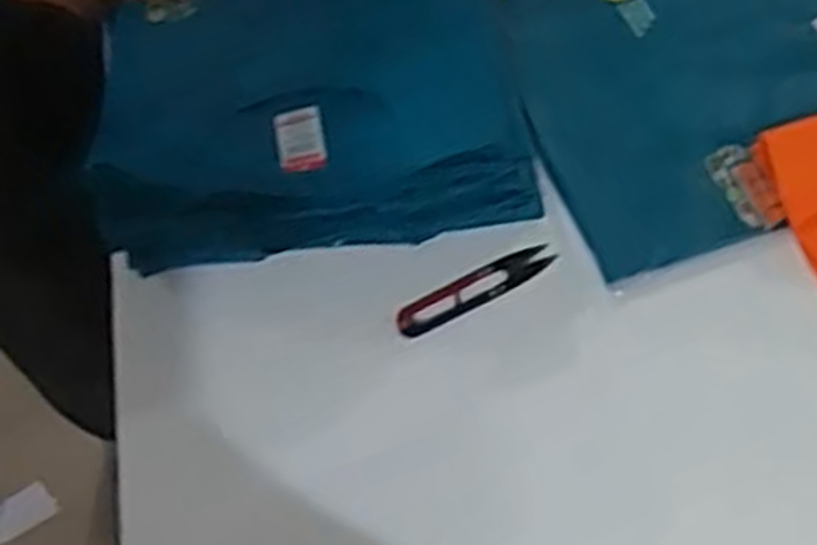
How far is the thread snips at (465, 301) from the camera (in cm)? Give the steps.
Edges: (398, 332), (552, 253)
Actual span ≈ 11.8 cm
Apparent span = √((552 − 398)² + (332 − 253)²) = 173 px
Focal length ≈ 1090 px
Distance from the camera = focal length × actual span ÷ apparent span = 1090 × 11.8 ÷ 173 = 74.3 cm
